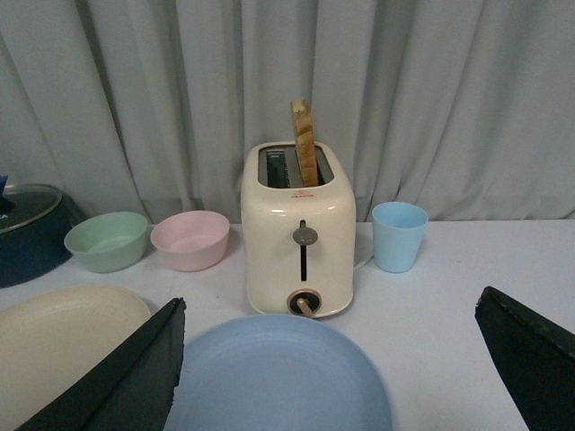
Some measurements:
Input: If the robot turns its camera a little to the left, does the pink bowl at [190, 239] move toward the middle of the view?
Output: yes
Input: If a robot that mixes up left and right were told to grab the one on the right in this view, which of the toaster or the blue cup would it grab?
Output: the toaster
